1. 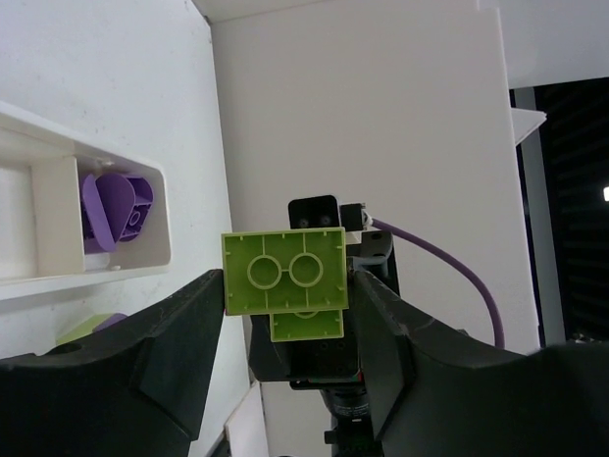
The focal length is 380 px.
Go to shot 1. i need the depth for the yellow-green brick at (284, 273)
Around 149 mm.
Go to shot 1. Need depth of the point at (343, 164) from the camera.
Around 740 mm.
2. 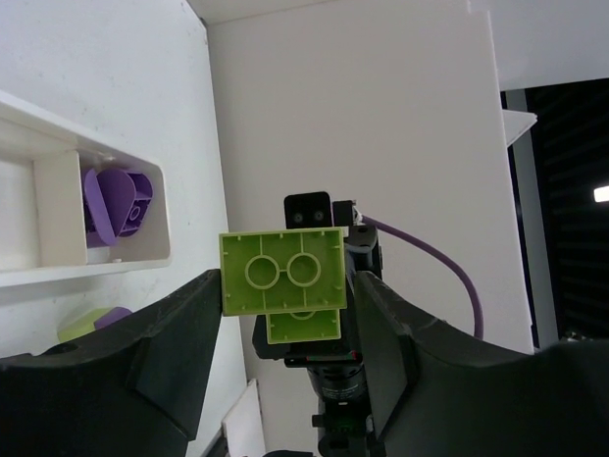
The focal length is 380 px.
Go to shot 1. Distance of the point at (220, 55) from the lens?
Around 777 mm.
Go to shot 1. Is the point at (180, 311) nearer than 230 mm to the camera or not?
Yes.
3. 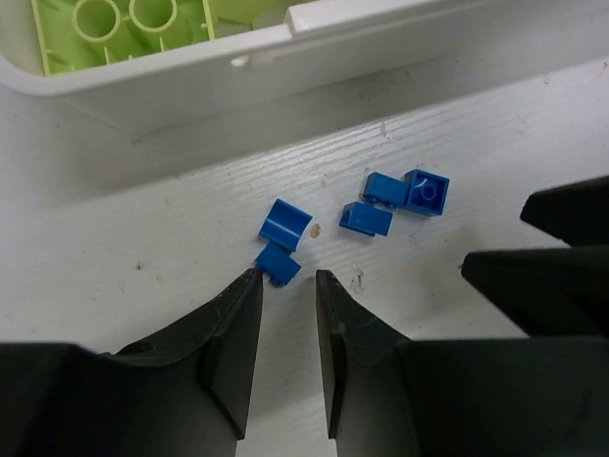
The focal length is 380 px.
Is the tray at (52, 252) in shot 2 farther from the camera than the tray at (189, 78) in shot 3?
Yes.
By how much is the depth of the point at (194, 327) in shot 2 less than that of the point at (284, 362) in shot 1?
96 mm.
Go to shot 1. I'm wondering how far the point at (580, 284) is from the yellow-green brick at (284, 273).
Around 4146 mm.
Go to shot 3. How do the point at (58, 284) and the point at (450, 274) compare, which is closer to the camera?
The point at (58, 284).
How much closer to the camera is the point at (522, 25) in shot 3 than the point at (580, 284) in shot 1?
3242 mm.
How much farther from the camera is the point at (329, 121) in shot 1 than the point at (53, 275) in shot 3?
601 mm.
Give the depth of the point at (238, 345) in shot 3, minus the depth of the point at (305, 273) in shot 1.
-51 mm.
